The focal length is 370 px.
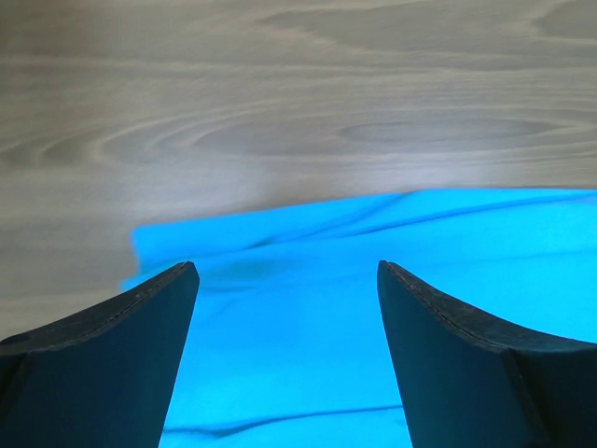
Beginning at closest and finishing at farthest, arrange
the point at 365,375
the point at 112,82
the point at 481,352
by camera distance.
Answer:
the point at 481,352, the point at 112,82, the point at 365,375

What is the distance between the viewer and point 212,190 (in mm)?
237

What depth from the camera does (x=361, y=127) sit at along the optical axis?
24.3 centimetres

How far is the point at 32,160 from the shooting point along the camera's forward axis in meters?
0.225

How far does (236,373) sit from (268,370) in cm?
2.1

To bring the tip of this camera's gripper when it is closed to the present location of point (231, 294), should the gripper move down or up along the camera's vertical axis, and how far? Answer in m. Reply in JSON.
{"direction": "down", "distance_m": 0.027}

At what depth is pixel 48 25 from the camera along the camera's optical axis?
222mm

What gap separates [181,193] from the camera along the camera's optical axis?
0.235 metres

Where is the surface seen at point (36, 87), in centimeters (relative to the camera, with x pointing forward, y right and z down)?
(22.3, -16.3, -8.8)

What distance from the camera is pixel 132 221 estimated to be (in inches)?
9.19

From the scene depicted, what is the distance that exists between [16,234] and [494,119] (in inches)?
12.78

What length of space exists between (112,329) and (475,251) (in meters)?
0.237

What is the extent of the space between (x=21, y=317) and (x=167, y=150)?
141 mm

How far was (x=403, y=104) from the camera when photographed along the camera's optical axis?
24.5cm

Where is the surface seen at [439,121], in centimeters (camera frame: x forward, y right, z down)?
(24.8, 9.5, -7.3)

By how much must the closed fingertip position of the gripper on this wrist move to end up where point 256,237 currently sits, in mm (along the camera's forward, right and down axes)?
(91, -24, -11)

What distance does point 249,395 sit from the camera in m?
0.246

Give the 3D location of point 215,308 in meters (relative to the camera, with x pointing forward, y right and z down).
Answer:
(0.241, -0.056, 0.052)

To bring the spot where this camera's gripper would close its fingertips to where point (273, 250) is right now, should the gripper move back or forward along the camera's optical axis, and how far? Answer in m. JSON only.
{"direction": "forward", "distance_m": 0.092}

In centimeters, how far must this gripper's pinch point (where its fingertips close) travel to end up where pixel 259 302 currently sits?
10.2

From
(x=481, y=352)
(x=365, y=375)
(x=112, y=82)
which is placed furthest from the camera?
(x=365, y=375)

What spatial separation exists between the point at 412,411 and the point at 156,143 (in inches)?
8.19

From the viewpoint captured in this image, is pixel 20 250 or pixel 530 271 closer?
pixel 20 250

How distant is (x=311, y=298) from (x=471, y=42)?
0.675 ft

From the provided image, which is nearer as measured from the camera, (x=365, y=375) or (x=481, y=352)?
(x=481, y=352)

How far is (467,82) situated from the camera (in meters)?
0.248

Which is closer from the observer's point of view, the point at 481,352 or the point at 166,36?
the point at 481,352
